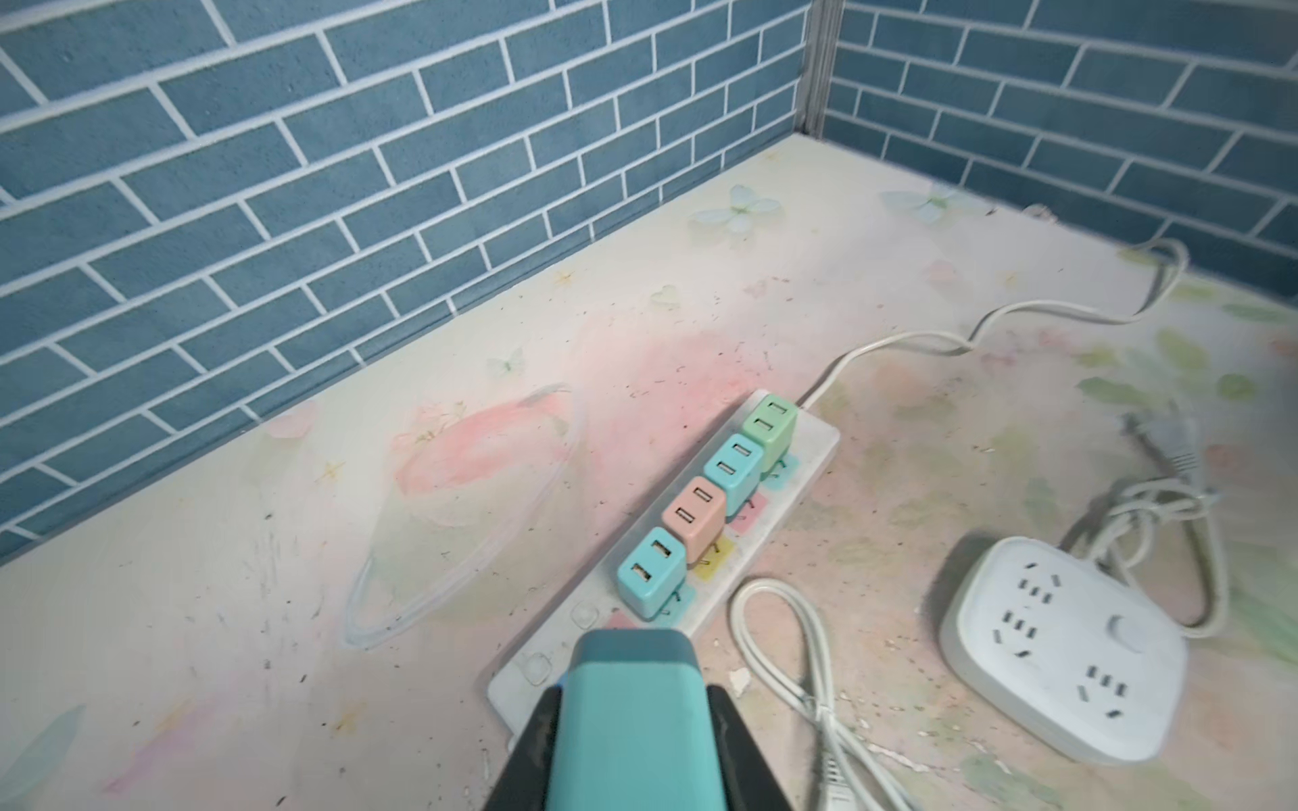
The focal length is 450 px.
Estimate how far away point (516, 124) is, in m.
0.511
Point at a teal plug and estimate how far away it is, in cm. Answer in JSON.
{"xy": [732, 468], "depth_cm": 30.1}
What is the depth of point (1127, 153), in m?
0.504
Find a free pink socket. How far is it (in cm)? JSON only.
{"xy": [696, 511], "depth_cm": 28.5}
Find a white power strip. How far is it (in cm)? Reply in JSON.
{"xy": [1056, 640], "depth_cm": 26.3}
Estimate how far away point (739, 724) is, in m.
0.079
